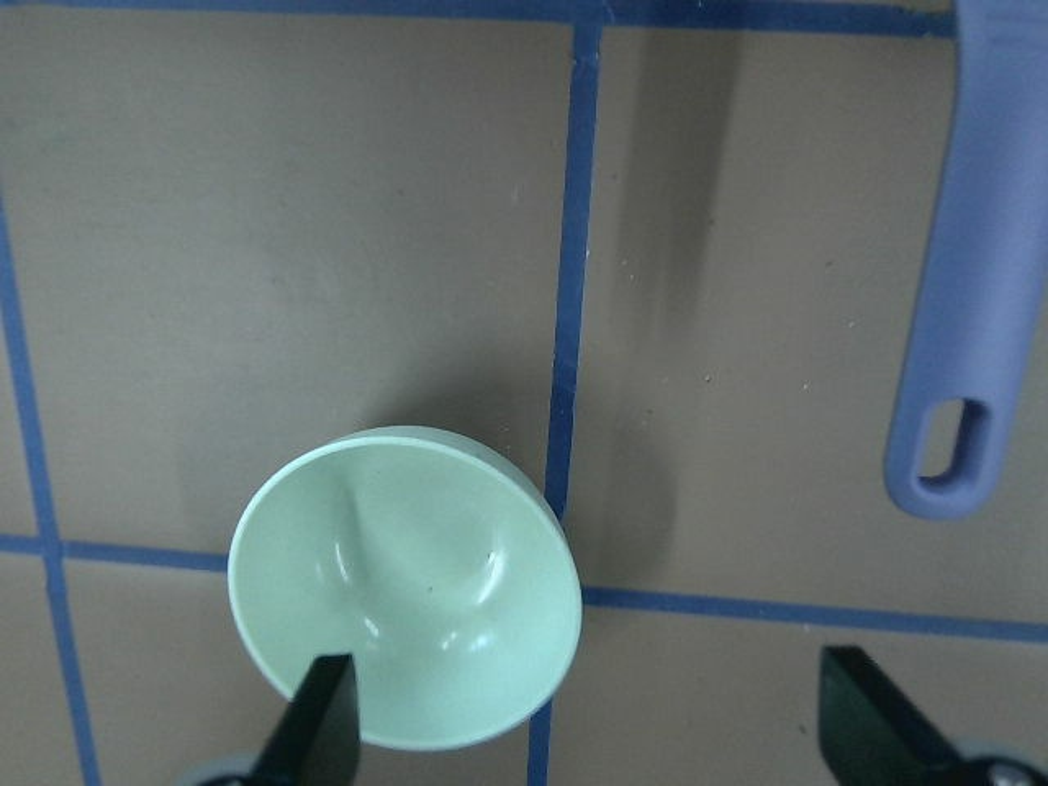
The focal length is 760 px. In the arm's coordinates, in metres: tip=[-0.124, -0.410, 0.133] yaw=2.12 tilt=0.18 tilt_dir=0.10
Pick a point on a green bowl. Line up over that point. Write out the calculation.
Green bowl: pixel (402, 549)
Spot straight below the gripper: (589, 432)
Gap right in the image ≈ -0.081 m
Gap up in the image ≈ -0.054 m
Image right, in the arm's axes = (cos(yaw), sin(yaw)) = (cos(2.12), sin(2.12)) = (-0.522, 0.853)
Image up, in the arm's axes = (-sin(yaw), cos(yaw)) = (-0.853, -0.522)
Move = gap right * image right + gap up * image up = -0.081 * (-0.522, 0.853) + (-0.054) * (-0.853, -0.522) = (0.088, -0.041) m
Goal = tip + move = (-0.124, -0.410) + (0.088, -0.041) = (-0.036, -0.451) m
Length of the move = sqrt(0.088^2 + (-0.041)^2) = 0.097 m
Lined up before moving (within 0.02 m)? 0.097 >= 0.02, so no
